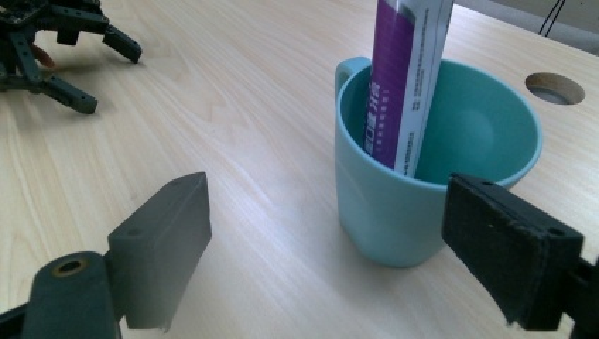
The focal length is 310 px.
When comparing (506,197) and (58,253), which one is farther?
(58,253)

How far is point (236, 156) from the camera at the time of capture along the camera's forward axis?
0.854 feet

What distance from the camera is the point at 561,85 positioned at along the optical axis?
308mm

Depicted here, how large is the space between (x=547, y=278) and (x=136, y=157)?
0.281 meters

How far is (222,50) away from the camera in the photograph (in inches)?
14.35

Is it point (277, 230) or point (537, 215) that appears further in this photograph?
point (277, 230)

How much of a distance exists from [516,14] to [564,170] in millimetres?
1419

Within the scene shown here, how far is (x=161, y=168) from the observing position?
25.6 cm

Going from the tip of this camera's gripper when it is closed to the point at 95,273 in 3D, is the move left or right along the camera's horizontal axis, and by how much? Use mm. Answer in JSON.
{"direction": "left", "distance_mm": 47}

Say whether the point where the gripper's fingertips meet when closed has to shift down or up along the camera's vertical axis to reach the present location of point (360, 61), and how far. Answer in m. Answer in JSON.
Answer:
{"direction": "up", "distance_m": 0.070}

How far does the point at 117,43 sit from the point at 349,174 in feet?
1.068

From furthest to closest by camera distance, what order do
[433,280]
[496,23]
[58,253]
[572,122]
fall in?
[496,23] > [572,122] > [58,253] > [433,280]

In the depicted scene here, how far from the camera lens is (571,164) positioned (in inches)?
9.42

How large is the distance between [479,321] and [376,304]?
59 millimetres

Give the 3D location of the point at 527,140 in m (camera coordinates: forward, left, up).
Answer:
(0.138, -0.104, 0.013)

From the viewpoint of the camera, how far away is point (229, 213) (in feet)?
0.742

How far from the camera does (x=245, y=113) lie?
0.293 meters

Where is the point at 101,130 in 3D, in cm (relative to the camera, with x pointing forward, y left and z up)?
(28.8, 18.7, 3.6)

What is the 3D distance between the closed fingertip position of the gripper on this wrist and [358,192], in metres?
0.049

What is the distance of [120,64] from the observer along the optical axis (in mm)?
358

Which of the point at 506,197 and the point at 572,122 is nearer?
the point at 506,197

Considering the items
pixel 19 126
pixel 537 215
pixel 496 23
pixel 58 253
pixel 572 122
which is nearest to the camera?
pixel 537 215

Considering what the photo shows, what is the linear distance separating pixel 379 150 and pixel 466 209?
0.080 m

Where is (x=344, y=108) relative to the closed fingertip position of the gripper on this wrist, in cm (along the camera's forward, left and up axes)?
(4.4, -1.4, 3.8)

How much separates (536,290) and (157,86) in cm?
35.0

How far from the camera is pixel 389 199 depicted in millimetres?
138

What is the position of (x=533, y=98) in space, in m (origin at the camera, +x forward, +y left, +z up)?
(0.287, -0.221, 0.067)
